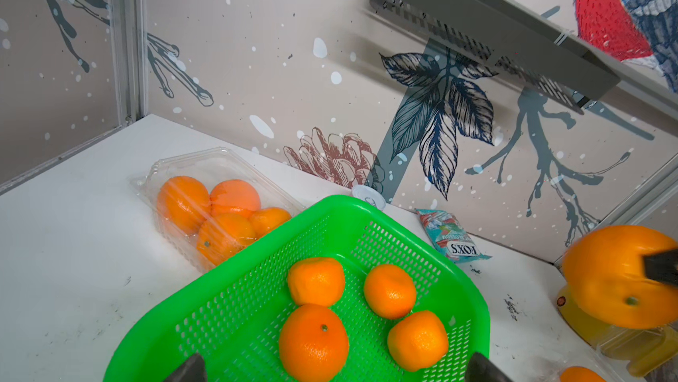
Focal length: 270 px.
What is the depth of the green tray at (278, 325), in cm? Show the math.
Physical span ≈ 36.2 cm
Opposite edges: (134, 325), (489, 326)
Span in pixels = √((489 − 134)² + (326 − 325)²) = 355 px
Distance from the camera = focal length × physical span / span in pixels = 270 × 36.2 / 355 = 27.5 cm
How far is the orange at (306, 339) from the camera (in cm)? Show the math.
Physical span ≈ 7.3 cm
Opposite edges: (283, 324), (343, 365)
Span in pixels = √((343 − 283)² + (365 − 324)²) = 73 px
Distance from the camera = focal length × physical span / span in pixels = 270 × 7.3 / 73 = 27.0 cm
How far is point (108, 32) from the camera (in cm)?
49.2
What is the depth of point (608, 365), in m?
0.525
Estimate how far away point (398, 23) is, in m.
0.523
